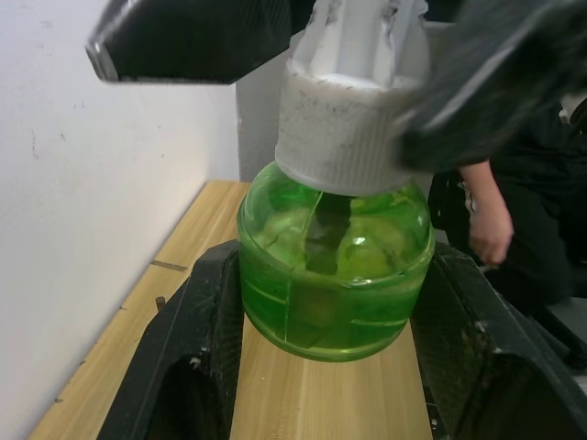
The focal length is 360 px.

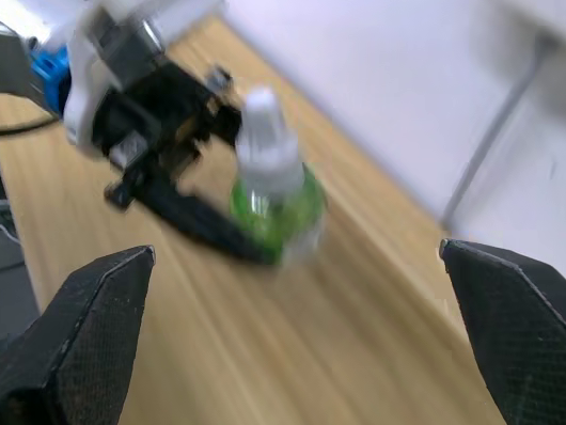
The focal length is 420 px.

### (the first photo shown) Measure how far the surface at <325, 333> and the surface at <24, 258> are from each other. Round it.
That's roughly 27 centimeters.

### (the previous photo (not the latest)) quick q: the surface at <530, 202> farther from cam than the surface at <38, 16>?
Yes

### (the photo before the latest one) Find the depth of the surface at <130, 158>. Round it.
I'd estimate 37 centimeters.

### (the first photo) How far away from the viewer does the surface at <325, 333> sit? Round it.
Its depth is about 7 centimeters.

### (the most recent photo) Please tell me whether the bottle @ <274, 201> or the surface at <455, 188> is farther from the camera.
The surface at <455, 188>, by depth.

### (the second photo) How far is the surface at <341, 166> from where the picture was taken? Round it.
The surface at <341, 166> sits about 37 centimeters away.

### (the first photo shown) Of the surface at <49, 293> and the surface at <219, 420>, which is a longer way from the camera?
The surface at <49, 293> is farther.

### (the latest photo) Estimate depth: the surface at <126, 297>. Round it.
Roughly 8 centimeters.

